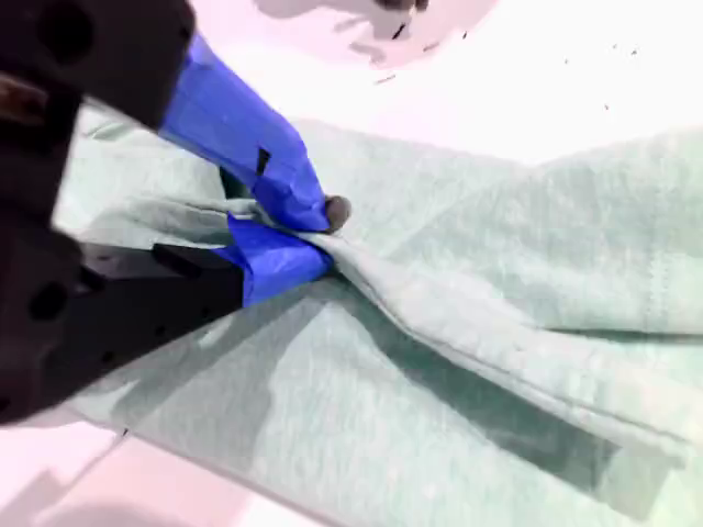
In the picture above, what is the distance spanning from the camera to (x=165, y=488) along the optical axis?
13.4 cm

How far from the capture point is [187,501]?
130mm

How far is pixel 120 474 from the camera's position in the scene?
0.461 feet

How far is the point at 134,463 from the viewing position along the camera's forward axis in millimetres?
139

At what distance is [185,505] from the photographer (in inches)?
5.13
